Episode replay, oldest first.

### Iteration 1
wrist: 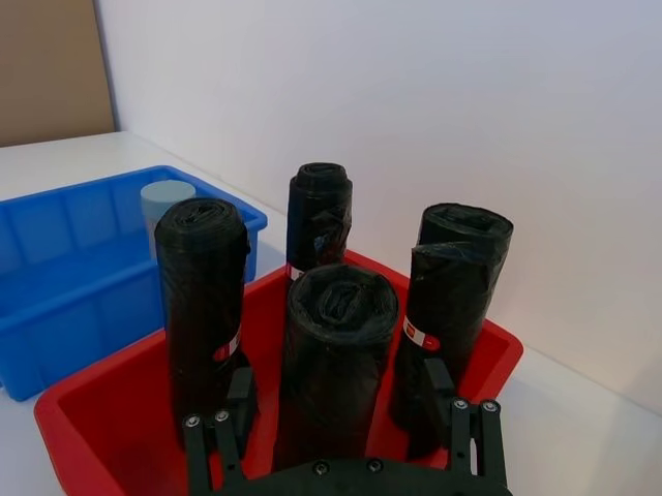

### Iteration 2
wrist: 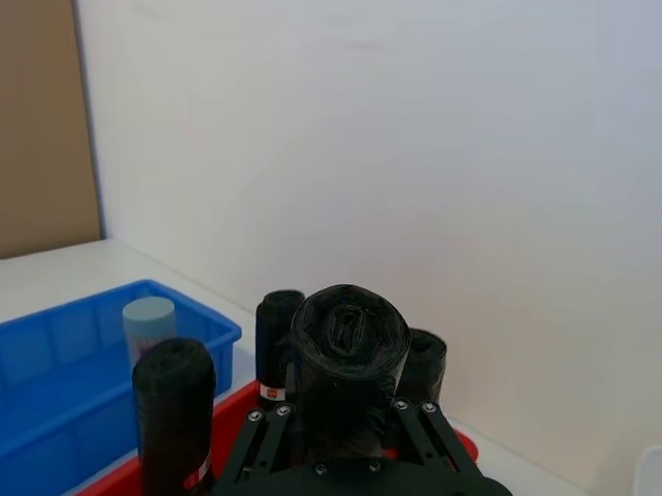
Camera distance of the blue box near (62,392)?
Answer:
16.0 inches
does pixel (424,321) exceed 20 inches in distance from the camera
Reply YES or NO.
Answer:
NO
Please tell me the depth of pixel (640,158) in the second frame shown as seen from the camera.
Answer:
10.8 inches
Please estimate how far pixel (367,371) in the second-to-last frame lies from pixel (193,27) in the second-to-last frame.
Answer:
21.8 inches
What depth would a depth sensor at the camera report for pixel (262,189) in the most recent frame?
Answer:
20.1 inches
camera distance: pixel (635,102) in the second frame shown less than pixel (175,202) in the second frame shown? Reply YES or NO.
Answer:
YES
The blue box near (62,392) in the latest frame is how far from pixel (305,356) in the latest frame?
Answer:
15.9 inches
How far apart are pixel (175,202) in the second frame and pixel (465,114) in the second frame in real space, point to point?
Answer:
18.5 inches
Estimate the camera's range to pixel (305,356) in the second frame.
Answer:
4.7 inches
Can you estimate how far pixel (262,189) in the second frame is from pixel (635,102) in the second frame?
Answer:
14.8 inches
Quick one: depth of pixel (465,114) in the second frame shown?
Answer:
13.4 inches
